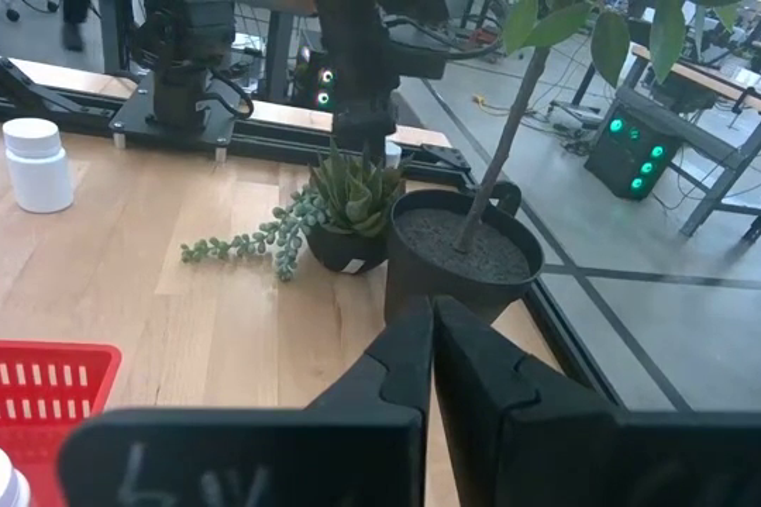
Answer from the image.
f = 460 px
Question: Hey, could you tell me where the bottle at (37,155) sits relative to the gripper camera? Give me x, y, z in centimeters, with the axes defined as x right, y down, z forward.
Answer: [-28.0, -7.9, 36.6]

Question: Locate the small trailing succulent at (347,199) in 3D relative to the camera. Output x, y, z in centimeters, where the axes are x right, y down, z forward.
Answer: [-3.0, -4.4, 37.1]

